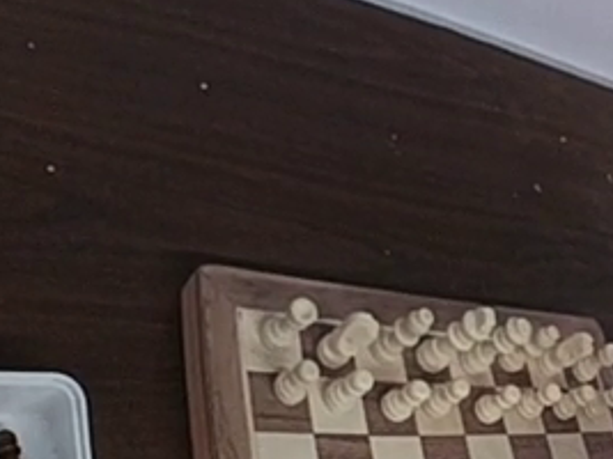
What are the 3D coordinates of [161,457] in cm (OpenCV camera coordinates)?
(-6.9, 10.3, 34.4)

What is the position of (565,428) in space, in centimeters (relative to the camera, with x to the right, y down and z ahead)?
(15.2, 12.1, 43.5)

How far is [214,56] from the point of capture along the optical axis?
497 mm

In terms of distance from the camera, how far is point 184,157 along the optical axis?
44.2 cm

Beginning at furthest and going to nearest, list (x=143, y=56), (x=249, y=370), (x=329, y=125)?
(x=329, y=125) > (x=143, y=56) > (x=249, y=370)

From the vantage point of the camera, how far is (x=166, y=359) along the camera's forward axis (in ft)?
1.222

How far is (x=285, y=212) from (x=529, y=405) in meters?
0.180

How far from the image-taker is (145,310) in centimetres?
38.1

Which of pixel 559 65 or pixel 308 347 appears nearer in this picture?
pixel 308 347

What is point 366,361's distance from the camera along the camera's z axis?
39.8 cm

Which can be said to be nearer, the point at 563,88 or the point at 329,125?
the point at 329,125

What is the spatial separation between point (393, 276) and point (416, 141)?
126 mm

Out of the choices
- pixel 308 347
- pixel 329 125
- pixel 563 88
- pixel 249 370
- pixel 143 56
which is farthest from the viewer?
pixel 563 88

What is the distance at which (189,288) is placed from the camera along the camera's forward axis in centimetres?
38.3

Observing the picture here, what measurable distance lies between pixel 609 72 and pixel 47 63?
1.952 feet

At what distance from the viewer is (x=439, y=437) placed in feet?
1.286

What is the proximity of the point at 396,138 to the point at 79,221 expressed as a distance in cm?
24.5

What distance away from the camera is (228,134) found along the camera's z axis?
469 mm

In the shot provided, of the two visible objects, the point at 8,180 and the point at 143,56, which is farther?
the point at 143,56

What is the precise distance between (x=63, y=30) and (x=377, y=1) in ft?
0.974

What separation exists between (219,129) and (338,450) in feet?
0.678

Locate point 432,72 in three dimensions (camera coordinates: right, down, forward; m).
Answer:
(0.100, -0.127, 0.609)

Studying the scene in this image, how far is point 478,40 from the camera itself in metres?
0.674
